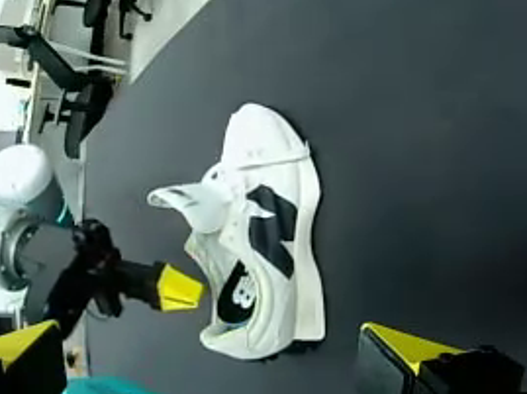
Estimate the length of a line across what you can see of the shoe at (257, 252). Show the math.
Actual size ≈ 21.0 cm
Opposite edges: (221, 157), (292, 341)
Apparent size = √((292 - 221)² + (341 - 157)²) = 197 px
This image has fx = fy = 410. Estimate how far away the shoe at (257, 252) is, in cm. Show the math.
Distance from the camera = focal length · actual size / apparent size = 410 · 21.0 / 197 = 43.7 cm
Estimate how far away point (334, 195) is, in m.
0.424
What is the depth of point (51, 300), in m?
0.336
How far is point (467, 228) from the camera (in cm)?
29.4
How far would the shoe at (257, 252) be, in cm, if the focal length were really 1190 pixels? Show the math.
Distance from the camera = focal length · actual size / apparent size = 1190 · 21.0 / 197 = 126.9 cm
